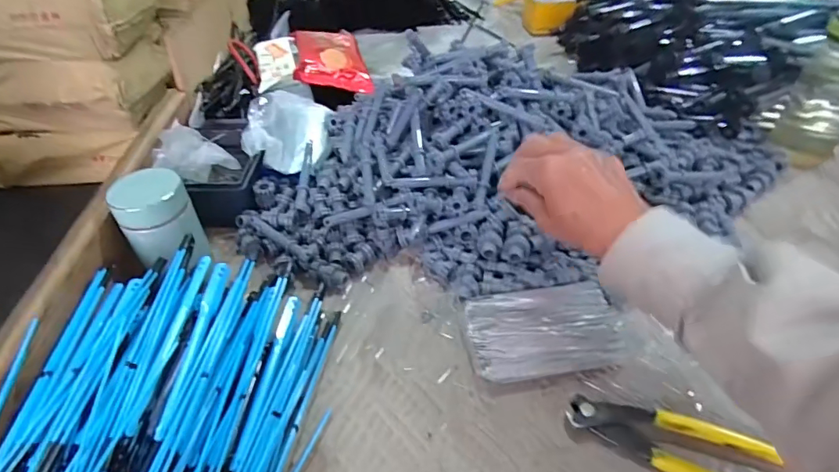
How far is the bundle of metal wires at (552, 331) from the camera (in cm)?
42.0
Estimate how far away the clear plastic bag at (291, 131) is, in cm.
56.9
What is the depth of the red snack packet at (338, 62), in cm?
71.4
